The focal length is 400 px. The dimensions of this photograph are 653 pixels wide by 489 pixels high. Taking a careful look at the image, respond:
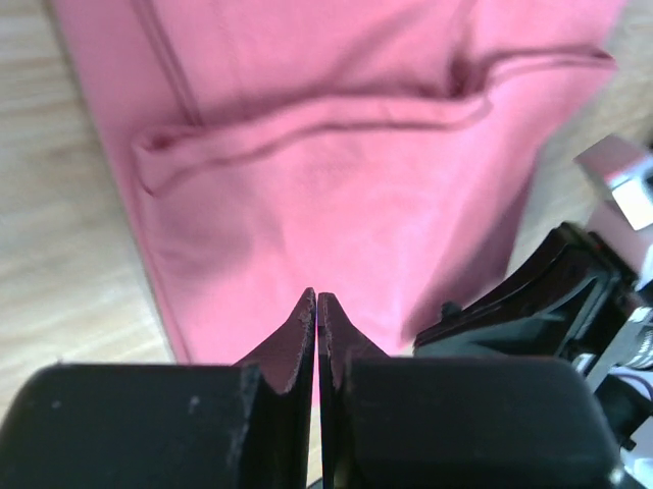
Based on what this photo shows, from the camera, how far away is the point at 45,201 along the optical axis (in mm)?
118

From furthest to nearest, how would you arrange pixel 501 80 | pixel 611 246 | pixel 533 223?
pixel 533 223 > pixel 611 246 > pixel 501 80

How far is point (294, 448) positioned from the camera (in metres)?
0.061

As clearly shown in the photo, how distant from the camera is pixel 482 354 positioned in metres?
0.264

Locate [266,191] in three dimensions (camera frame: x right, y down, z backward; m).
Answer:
(-0.024, -0.022, -0.159)

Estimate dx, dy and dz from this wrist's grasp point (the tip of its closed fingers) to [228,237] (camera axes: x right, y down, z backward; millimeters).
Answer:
(-36, -22, -11)

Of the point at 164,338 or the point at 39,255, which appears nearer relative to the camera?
the point at 39,255

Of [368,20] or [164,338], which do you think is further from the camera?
[164,338]

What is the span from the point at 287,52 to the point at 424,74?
0.225 feet

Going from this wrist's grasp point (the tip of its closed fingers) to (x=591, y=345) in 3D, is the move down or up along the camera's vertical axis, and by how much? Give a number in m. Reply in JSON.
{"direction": "down", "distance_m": 0.039}

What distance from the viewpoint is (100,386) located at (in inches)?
1.28

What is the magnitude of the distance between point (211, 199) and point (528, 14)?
17.2 centimetres

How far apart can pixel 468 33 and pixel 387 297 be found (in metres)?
0.148

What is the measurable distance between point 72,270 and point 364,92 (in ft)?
0.414

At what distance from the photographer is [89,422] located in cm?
3.1

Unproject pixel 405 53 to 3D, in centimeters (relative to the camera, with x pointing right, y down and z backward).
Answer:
(3.2, -7.9, -16.2)

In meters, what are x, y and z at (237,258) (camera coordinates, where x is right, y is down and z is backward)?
(-0.038, 0.005, -0.169)

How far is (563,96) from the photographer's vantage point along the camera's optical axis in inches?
9.31

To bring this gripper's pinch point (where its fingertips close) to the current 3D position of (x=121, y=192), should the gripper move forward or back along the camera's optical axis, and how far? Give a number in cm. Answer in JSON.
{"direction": "back", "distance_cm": 2.0}

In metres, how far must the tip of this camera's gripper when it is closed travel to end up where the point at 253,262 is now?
0.041

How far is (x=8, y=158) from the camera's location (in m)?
0.107

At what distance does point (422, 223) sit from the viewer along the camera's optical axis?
8.85 inches

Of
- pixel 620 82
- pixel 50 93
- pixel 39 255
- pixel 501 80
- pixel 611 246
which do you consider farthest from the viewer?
pixel 620 82

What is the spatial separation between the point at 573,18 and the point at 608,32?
0.045m

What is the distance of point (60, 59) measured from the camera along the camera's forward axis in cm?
10.2

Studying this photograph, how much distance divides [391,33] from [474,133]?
0.257ft

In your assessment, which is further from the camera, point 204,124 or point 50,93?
point 204,124
